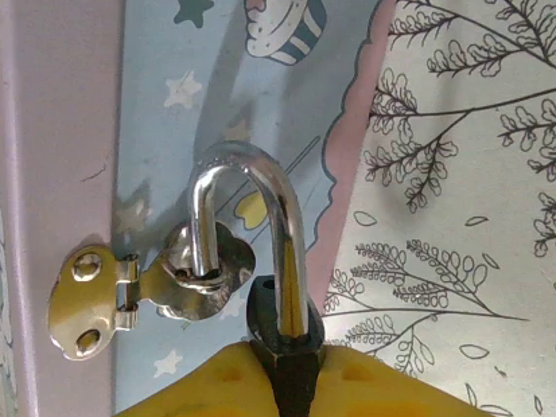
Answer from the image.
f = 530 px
the padlock located at (284, 322) distance from viewpoint: 87 mm
the hasp located at (143, 285) camera depth: 93 mm
depth at the spot at pixel (545, 288): 93 mm
